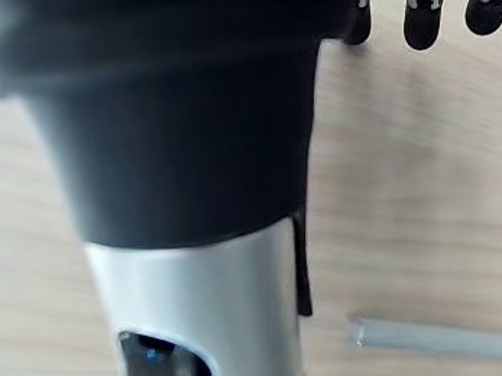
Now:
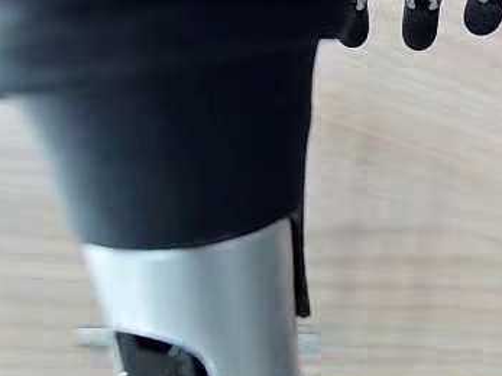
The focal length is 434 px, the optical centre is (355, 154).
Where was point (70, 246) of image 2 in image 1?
hidden
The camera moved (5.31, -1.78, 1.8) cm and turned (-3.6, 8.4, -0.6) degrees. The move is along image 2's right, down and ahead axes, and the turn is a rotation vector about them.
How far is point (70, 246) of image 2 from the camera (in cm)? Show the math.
Same point in image 1: hidden, so can't triangulate
Depth ≈ 21.0 cm
